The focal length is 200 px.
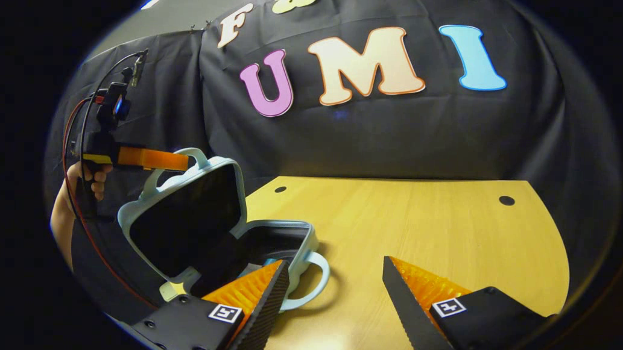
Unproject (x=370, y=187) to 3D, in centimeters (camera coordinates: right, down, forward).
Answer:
(21.4, 5.4, 68.1)

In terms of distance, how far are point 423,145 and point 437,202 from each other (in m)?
0.238

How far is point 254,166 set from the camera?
3.367 ft

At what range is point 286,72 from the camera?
69.9 centimetres

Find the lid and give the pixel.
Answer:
(185, 215)

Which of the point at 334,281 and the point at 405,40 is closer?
the point at 334,281

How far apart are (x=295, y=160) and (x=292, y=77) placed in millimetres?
414

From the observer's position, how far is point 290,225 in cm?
44.7

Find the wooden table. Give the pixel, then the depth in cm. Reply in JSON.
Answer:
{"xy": [429, 230], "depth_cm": 40.3}

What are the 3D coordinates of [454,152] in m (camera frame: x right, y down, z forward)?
(0.493, -0.094, 0.545)

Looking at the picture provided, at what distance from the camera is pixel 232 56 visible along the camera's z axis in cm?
80.6

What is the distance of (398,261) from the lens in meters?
0.122

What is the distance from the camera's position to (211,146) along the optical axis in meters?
1.146

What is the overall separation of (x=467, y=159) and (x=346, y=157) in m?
0.474

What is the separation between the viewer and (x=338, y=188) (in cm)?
73.4

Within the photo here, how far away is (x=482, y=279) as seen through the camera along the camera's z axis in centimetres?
21.1

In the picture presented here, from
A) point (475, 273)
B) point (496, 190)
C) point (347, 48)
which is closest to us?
point (475, 273)

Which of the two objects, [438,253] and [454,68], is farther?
[454,68]

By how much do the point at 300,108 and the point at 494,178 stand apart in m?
0.841
